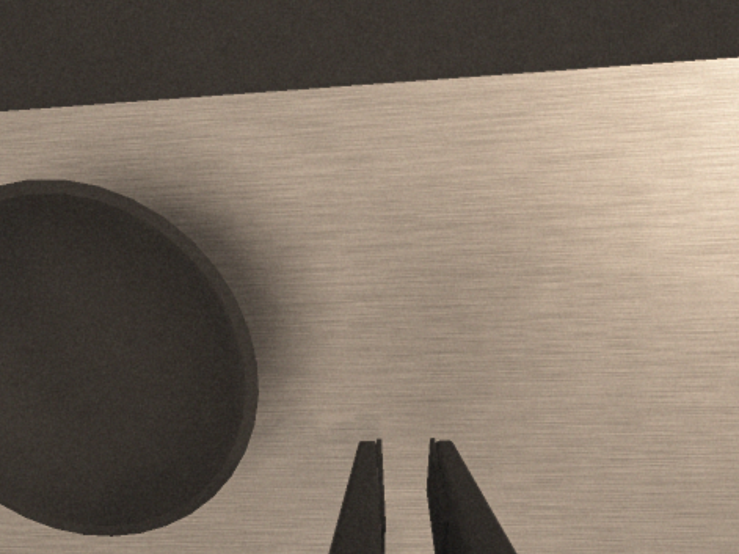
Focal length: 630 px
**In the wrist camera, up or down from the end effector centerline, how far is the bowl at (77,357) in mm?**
The bowl is 7 millimetres up.

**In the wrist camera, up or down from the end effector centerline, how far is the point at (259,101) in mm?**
The point at (259,101) is 68 millimetres up.

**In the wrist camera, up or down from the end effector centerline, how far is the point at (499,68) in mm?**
The point at (499,68) is 76 millimetres up.

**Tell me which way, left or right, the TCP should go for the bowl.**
Should be left.

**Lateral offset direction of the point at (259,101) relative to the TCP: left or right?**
Left!

